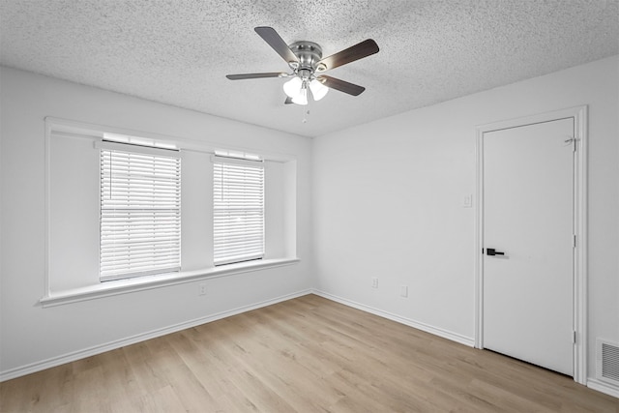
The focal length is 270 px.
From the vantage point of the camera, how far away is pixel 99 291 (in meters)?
2.71

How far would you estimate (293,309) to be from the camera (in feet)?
12.7

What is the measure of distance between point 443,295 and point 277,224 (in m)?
2.61

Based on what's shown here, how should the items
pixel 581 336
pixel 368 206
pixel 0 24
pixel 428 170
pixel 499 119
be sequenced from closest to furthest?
pixel 0 24 → pixel 581 336 → pixel 499 119 → pixel 428 170 → pixel 368 206

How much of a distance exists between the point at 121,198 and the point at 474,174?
3.85m

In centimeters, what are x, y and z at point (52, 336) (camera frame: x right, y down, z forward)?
(-233, 118, 249)

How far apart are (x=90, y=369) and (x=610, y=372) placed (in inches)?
168

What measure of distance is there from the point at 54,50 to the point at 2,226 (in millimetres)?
1498

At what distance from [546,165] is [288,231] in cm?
337

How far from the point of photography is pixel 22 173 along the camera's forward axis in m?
2.37

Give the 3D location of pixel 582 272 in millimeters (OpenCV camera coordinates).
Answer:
(2244, 540, 2252)

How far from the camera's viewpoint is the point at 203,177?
143 inches

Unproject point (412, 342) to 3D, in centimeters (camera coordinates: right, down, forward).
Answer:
(110, 146, 294)

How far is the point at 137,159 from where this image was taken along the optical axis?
3191 millimetres

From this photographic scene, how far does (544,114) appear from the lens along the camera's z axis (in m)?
2.46

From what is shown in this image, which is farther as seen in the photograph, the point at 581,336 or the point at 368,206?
the point at 368,206

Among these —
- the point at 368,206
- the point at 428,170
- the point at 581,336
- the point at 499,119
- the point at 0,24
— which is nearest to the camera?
the point at 0,24

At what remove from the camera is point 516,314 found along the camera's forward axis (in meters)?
2.60

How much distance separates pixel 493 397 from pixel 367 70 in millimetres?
2804

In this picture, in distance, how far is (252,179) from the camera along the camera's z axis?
14.0 feet

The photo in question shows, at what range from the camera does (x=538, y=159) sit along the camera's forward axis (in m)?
2.49

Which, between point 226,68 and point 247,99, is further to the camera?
point 247,99

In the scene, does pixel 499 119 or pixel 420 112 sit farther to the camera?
pixel 420 112
